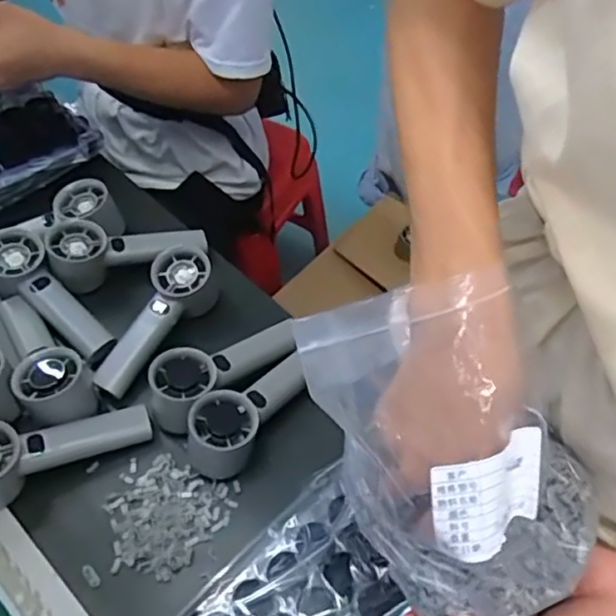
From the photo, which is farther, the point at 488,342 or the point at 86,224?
the point at 86,224

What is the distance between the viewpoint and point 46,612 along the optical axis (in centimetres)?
49.9

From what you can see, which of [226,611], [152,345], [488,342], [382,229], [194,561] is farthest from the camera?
[382,229]

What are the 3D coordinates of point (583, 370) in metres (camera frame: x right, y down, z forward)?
(0.155, 0.035, 0.350)

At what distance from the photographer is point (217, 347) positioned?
602mm

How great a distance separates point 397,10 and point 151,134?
2.194 feet

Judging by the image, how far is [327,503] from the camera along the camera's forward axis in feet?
1.722

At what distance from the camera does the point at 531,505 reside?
1.080 ft

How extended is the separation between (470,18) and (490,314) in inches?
5.97

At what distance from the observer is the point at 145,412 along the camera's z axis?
0.586 m

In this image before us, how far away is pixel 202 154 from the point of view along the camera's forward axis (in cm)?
95.5

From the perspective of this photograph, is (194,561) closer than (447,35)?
No

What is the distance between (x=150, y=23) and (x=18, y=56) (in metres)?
0.172

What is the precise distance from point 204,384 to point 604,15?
0.450m

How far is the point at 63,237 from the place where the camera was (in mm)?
652

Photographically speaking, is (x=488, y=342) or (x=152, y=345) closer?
(x=488, y=342)

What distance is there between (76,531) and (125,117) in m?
0.608

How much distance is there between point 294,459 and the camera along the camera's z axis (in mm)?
592

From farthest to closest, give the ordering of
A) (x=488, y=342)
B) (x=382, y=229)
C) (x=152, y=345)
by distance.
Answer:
(x=382, y=229)
(x=152, y=345)
(x=488, y=342)

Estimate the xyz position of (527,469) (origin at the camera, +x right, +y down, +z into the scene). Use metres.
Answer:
(0.115, 0.084, 0.328)

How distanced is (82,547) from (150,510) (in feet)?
0.190

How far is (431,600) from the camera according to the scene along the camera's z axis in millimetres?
357

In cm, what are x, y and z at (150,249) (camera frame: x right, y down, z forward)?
(-16.6, -6.2, 68.2)
